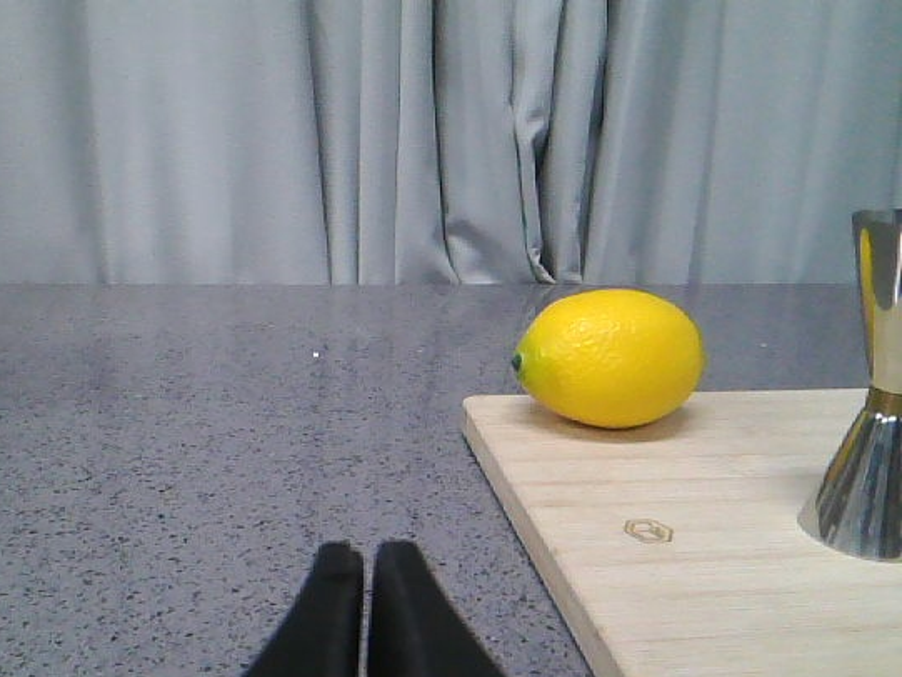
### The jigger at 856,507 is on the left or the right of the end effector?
I'd say right.

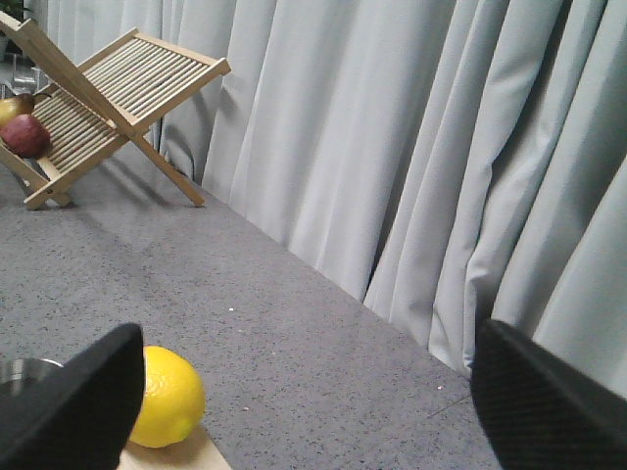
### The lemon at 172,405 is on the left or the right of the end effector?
I'd say left.

